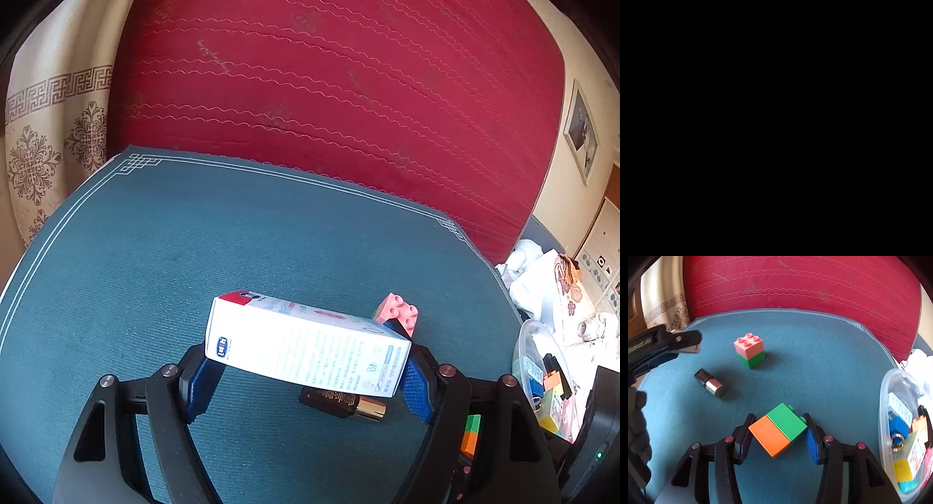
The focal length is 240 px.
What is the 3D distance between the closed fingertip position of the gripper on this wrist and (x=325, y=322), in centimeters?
4.9

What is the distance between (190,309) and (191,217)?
0.404ft

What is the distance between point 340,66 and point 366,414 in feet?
1.824

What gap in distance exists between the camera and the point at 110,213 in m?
0.208

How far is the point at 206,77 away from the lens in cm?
33.3

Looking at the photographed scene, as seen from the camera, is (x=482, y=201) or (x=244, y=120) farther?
(x=482, y=201)

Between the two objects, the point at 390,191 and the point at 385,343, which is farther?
the point at 390,191

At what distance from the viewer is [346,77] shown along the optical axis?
15.23 inches

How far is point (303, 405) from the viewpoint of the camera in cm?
14.0

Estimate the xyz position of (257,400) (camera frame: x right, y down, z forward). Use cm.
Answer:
(-3.2, 9.3, 13.4)

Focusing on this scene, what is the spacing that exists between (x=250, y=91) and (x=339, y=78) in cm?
18.3

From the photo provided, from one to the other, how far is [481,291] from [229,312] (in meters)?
0.412

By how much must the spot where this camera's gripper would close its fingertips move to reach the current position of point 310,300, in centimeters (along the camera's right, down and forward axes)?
(0.4, 0.2, 8.3)

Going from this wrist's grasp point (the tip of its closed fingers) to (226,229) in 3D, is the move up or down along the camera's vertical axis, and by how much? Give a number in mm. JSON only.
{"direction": "up", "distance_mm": 68}

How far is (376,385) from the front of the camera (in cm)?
7.7

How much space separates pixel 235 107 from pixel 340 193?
0.274 metres

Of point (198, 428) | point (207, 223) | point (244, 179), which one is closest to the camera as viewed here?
point (198, 428)

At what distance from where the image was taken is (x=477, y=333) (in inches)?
9.68

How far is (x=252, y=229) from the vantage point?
265 millimetres

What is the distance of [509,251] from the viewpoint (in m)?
0.890

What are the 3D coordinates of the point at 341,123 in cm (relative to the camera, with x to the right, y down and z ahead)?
(7.5, -29.0, 44.7)

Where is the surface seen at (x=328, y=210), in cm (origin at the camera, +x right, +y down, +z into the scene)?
(3.5, -7.3, 35.2)

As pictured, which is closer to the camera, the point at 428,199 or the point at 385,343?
the point at 385,343

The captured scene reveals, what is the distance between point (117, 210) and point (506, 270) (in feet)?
4.746

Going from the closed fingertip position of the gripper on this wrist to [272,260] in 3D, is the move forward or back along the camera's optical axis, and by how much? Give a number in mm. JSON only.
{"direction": "forward", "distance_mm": 106}

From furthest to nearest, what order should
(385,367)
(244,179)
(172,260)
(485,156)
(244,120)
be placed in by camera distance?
1. (485,156)
2. (244,120)
3. (244,179)
4. (172,260)
5. (385,367)

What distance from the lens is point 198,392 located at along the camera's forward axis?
69 mm
